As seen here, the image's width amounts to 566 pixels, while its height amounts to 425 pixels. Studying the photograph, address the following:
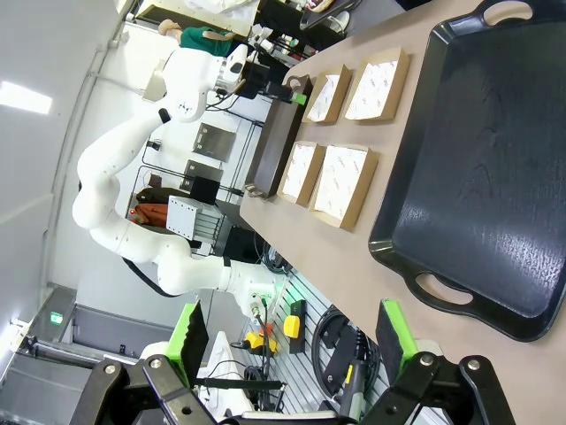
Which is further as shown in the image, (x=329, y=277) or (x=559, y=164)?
(x=329, y=277)

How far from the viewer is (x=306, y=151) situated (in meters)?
0.745

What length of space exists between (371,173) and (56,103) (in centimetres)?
338.5

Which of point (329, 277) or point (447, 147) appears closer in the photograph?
point (447, 147)

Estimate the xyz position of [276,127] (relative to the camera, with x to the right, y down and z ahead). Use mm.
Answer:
(-25, -312, 1052)

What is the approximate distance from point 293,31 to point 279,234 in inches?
77.74

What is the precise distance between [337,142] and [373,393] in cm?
52.6

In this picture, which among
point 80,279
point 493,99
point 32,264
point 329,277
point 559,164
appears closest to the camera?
point 559,164

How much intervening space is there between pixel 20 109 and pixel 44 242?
1900 mm

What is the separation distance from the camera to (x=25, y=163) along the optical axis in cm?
227.5

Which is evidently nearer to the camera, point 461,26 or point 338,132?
point 461,26

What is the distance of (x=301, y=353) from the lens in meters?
0.825

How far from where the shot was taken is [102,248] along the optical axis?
379.9 centimetres

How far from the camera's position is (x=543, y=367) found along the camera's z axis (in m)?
0.200

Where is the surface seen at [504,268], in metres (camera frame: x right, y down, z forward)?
(0.225, 0.049, 0.271)

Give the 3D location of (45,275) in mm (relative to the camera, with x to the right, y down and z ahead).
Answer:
(-3101, 719, 3319)

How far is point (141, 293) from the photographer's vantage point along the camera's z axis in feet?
13.474

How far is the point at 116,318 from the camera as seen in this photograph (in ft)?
13.151

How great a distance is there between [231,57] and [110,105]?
3.682 meters

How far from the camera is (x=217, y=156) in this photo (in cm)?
421.7

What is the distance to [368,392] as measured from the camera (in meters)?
0.563

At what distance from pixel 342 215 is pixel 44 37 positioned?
113.72 inches

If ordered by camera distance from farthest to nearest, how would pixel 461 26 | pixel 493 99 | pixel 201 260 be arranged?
pixel 201 260 > pixel 461 26 > pixel 493 99
